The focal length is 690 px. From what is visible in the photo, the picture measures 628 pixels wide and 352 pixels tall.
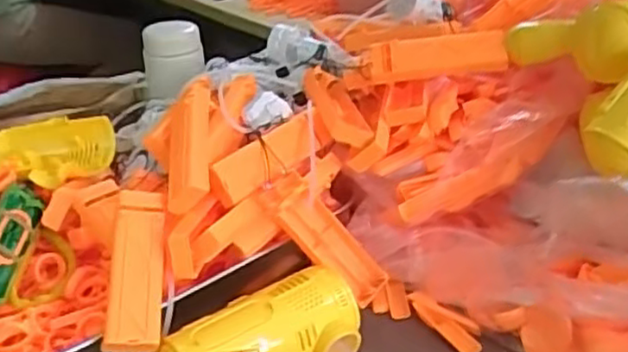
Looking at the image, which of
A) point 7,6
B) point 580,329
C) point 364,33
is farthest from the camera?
point 7,6

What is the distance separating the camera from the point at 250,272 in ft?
1.670

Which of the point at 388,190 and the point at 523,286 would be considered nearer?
the point at 523,286

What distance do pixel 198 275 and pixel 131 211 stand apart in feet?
0.201

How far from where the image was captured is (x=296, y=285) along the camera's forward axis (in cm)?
47.4

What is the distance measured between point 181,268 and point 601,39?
1.083ft

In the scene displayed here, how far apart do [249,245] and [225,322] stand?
0.072 meters

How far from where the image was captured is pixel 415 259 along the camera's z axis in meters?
0.527

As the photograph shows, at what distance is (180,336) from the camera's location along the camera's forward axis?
43.4 centimetres

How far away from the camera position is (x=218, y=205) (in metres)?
0.487

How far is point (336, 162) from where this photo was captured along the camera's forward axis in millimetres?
545

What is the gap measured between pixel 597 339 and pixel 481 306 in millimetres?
82

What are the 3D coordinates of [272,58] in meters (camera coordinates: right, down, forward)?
(-0.039, -0.113, 0.658)

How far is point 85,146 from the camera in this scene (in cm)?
60.6

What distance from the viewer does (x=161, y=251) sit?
1.524 feet

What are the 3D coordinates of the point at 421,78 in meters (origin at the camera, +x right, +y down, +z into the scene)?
(0.090, -0.082, 0.569)

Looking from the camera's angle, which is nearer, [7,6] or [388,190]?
[388,190]

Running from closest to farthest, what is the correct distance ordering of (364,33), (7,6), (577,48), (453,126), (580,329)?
(580,329)
(577,48)
(453,126)
(364,33)
(7,6)

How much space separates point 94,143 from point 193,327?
247 mm

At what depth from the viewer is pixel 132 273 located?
0.454 m

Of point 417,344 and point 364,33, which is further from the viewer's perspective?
point 364,33

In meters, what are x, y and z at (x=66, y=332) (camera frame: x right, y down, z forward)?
(-0.163, 0.104, 0.478)

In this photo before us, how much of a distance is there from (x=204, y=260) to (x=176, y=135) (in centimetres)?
10.4
